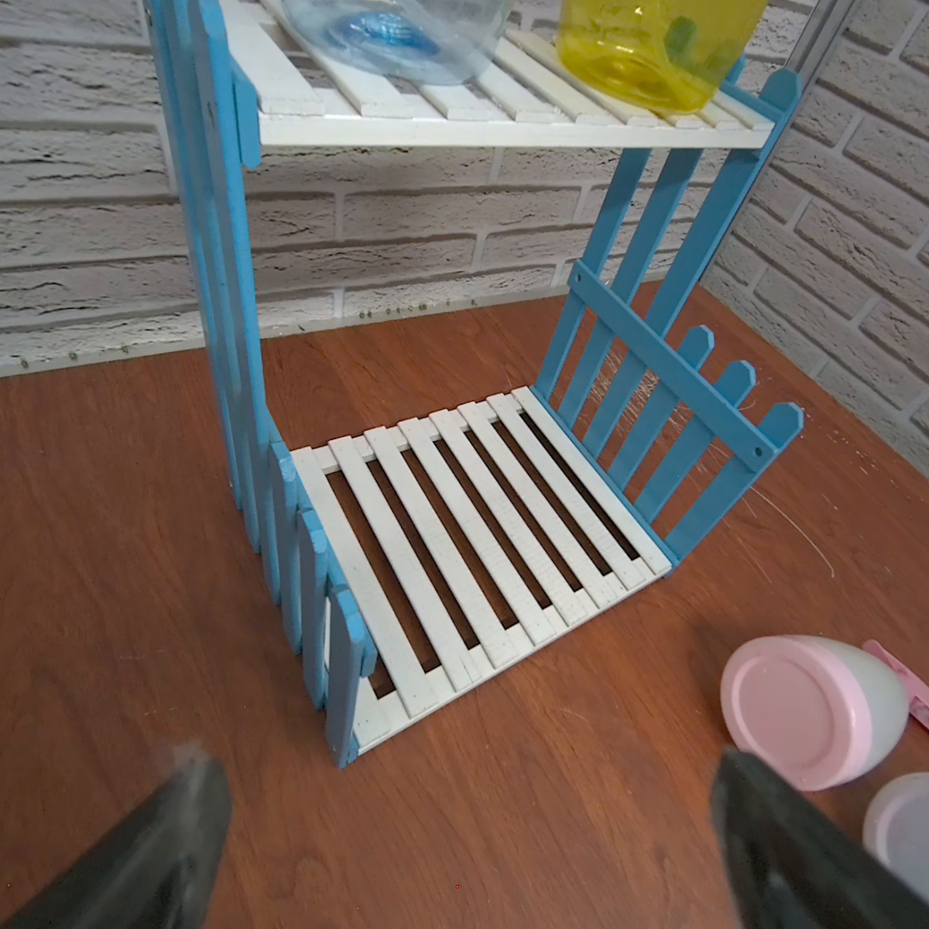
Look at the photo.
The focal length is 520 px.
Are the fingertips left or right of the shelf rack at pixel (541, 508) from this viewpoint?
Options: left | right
left

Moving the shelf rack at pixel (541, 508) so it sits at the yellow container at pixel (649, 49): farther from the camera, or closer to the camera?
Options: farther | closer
closer

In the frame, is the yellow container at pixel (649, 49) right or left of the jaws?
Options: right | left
right

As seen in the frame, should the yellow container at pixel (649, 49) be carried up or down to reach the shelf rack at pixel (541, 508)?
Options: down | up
down

